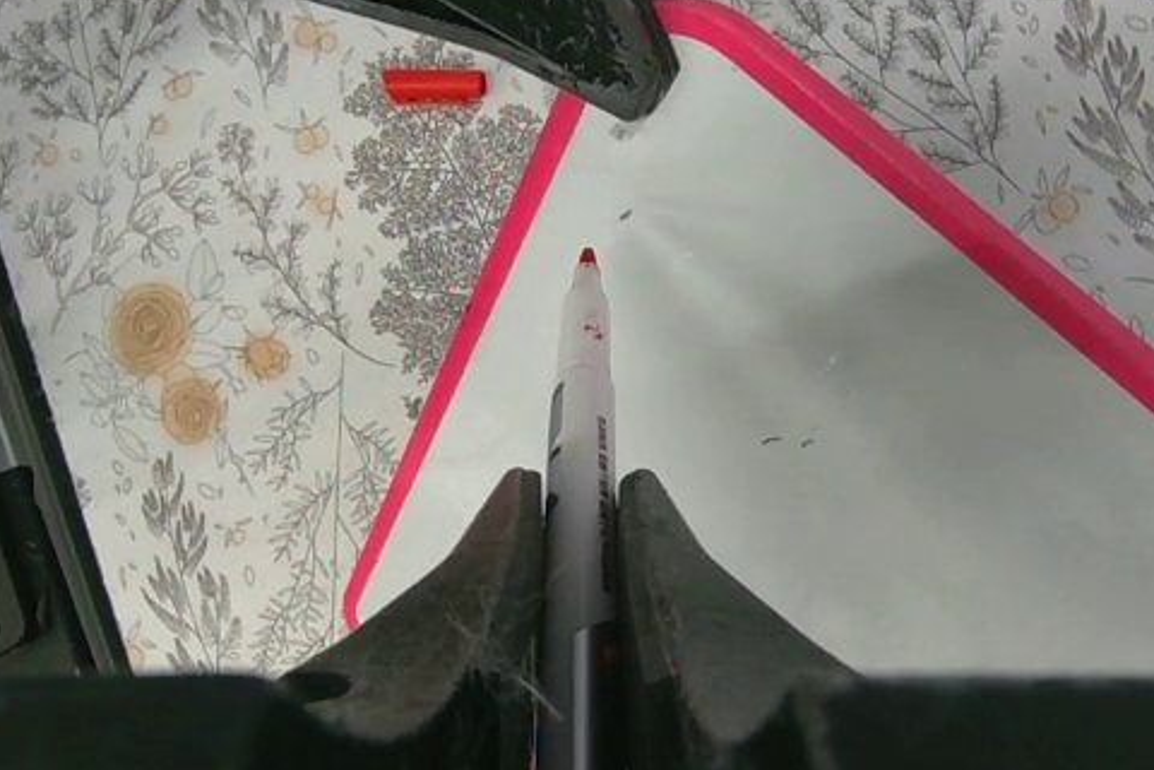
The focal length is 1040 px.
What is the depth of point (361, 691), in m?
0.073
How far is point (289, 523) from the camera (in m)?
0.418
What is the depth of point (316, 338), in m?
0.425
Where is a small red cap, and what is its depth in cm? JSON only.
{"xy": [431, 80], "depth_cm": 42.3}
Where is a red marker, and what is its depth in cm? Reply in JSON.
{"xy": [583, 376], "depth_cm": 16.3}
